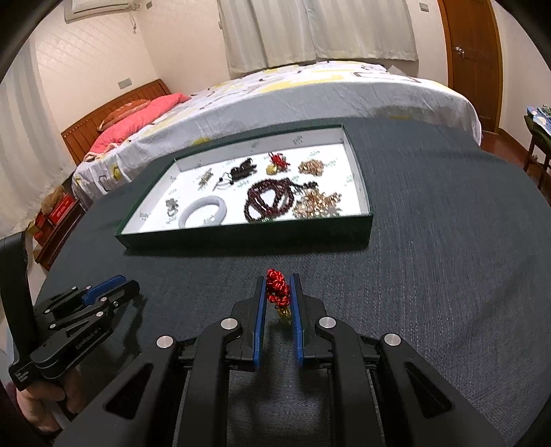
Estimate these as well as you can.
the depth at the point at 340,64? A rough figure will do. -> Around 102 cm
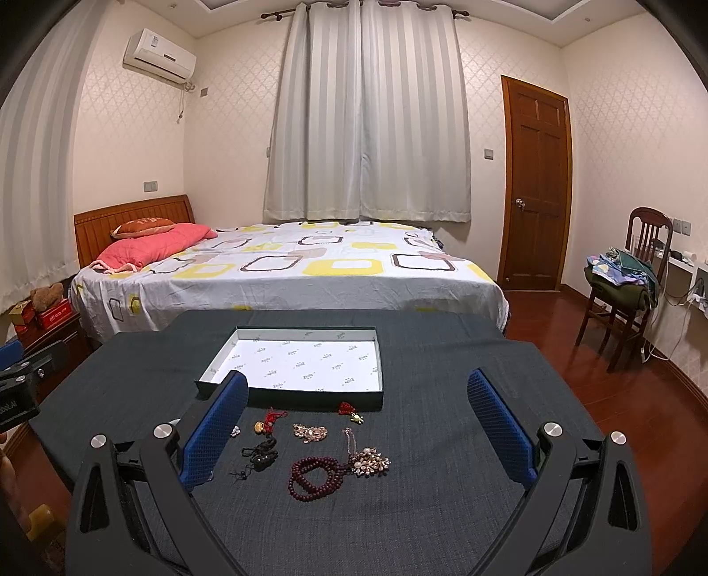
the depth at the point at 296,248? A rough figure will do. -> Around 124 cm
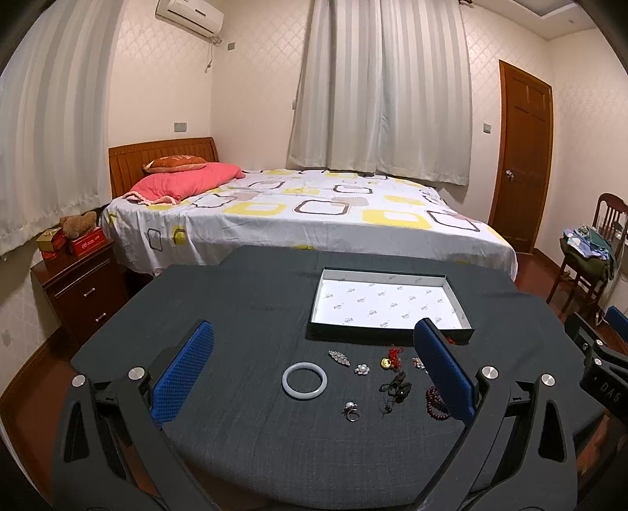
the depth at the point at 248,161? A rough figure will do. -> Around 220 cm
